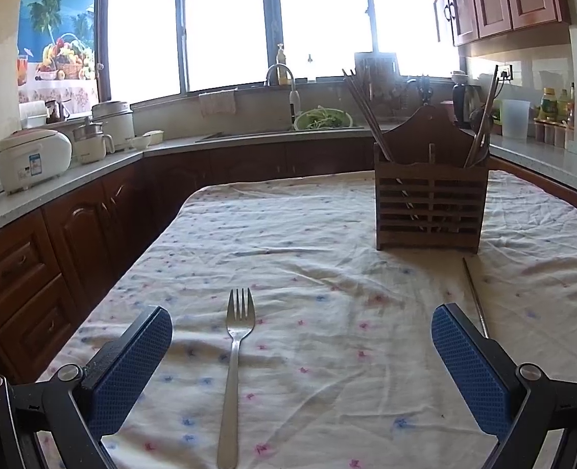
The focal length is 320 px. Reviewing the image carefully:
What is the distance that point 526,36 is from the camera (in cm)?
86.0

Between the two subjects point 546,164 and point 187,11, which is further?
point 187,11

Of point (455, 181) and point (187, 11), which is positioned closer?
point (455, 181)

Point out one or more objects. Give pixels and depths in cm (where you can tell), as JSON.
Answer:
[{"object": "wide window", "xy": [257, 13]}, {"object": "stone worktop", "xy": [565, 166], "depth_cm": 55.2}]

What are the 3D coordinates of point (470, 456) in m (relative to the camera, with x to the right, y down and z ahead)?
(0.110, 0.141, 0.135)

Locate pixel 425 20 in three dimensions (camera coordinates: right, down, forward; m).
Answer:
(0.925, -1.444, 1.635)

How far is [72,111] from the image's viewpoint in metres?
1.62

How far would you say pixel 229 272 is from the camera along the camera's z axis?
383 mm

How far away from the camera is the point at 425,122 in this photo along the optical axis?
1.253 ft

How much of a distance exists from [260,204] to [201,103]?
148.7 centimetres

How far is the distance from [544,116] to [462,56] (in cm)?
106.5

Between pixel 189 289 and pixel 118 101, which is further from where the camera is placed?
pixel 118 101

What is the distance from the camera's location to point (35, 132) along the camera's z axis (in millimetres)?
889

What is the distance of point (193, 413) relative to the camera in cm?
19.6

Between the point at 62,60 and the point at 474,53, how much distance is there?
272.9 cm

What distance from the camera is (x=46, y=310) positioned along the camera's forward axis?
2.520ft

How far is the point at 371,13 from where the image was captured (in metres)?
1.69

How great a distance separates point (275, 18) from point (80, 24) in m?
1.43
